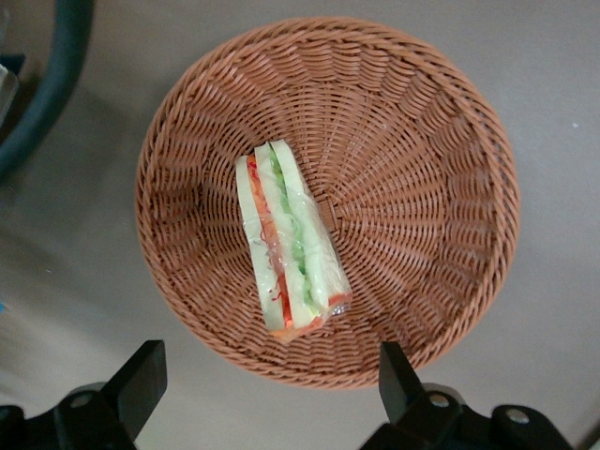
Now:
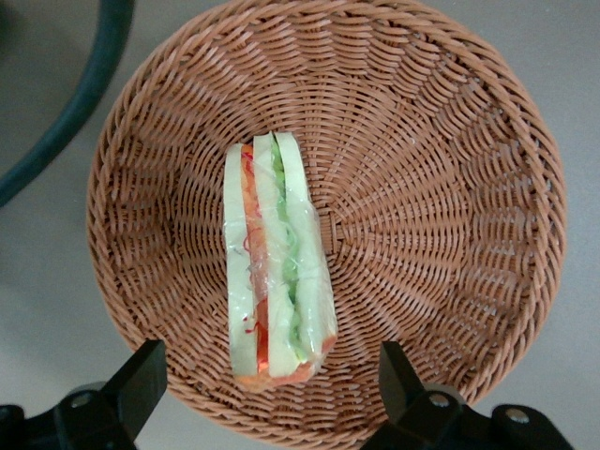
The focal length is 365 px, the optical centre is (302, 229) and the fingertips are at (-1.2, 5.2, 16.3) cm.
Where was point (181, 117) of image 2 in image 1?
[194, 143]
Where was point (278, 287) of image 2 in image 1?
[290, 264]
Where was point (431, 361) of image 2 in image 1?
[432, 303]
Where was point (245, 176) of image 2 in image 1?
[252, 182]
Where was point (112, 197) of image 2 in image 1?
[155, 217]
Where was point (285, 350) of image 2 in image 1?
[302, 308]
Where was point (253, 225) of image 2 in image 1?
[265, 220]
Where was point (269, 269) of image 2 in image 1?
[281, 252]
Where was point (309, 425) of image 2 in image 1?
[341, 369]
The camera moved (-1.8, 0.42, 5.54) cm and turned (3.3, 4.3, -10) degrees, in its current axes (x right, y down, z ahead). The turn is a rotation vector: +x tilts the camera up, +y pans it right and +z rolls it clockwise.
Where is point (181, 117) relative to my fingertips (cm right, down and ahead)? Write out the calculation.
Same point in image 1: (194, 143)
Lens distortion: small
Corrected for the turn = (194, 143) rotated by (-3.3, -4.3, 10) degrees = (180, 143)
Disparity in y = 143 - 117 = 26 px
Pixels from centre = 143 - 229 = -86 px
Depth = (focal length * move down - pixels from centre * move ahead) / disparity = (365 * 0.42 - (-86) * 5.54) / 26 = (153.3 - (-476.44)) / 26 = 629.74 / 26 = 24.2 cm
Right of the camera = (x - centre x) * depth / focal length = (181 - 302) * 24.2 / 365 = -8.0 cm
Down from the camera = (y - centre y) * depth / focal length = (117 - 229) * 24.2 / 365 = -7.4 cm
Offset = (right, down, depth) - fingertips = (-8.0, -7.4, 24.2) - (-1.2, 5.2, 16.3) = (-6.8, -12.6, 7.9) cm
If I closed now, would that point be between the fingertips? no
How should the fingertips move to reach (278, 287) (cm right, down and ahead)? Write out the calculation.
Same point in image 1: (290, 264)
Lens distortion: small
Corrected for the turn = (290, 264) rotated by (-3.3, -4.3, 10) degrees = (255, 280)
Disparity in x = 255 - 278 = -23 px
Pixels from centre = 255 - 302 = -47 px
Depth = (focal length * move right - pixels from centre * move ahead) / disparity = (365 * (-1.8) - (-47) * 5.54) / (-23) = (-657 - (-260.38)) / (-23) = -396.62 / (-23) = 17.2 cm
Right of the camera = (x - centre x) * depth / focal length = (278 - 302) * 17.2 / 365 = -1.1 cm
Down from the camera = (y - centre y) * depth / focal length = (287 - 229) * 17.2 / 365 = 2.7 cm
Offset = (right, down, depth) - fingertips = (-1.1, 2.7, 17.2) - (-1.2, 5.2, 16.3) = (0.1, -2.5, 0.9) cm
If I closed now, would that point be between the fingertips? no
